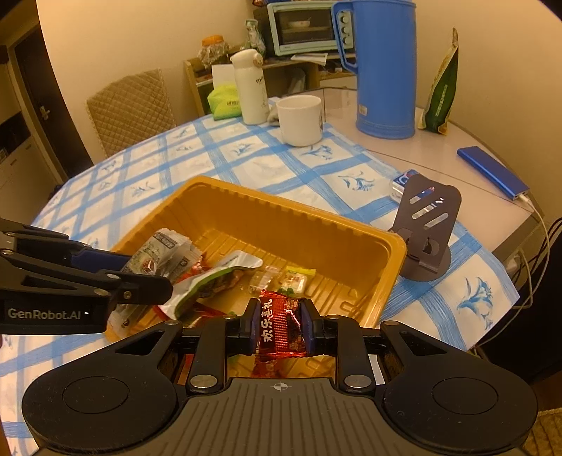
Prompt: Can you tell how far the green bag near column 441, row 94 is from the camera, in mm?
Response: 402

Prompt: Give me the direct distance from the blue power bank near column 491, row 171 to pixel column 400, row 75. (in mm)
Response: 241

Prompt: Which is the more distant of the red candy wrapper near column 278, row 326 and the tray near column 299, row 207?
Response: tray

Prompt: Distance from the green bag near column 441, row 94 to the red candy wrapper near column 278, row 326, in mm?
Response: 552

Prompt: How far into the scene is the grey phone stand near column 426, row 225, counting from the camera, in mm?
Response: 223

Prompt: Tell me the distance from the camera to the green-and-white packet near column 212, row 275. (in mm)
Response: 253

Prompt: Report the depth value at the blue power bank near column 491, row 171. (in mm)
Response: 340

